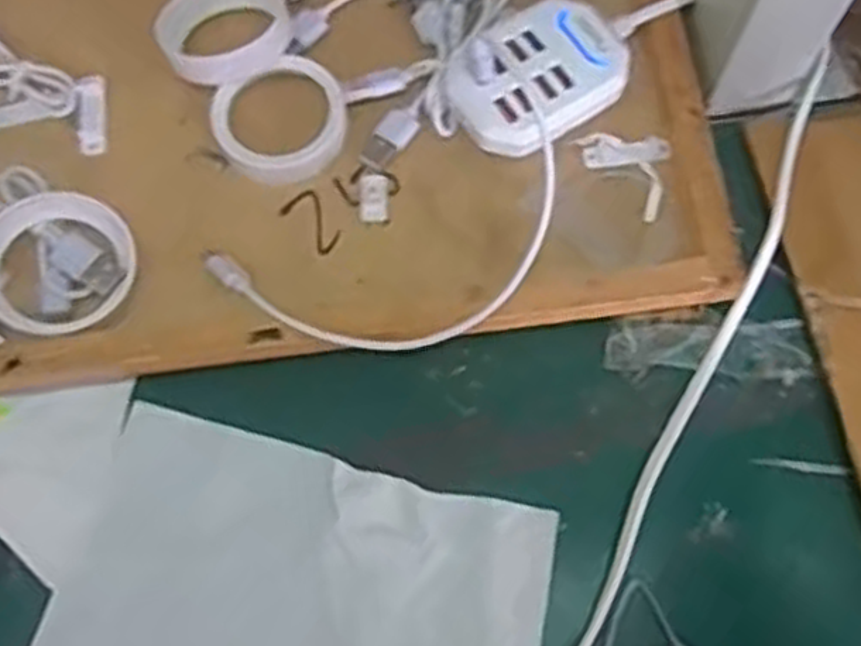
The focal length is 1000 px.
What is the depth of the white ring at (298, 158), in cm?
40.4
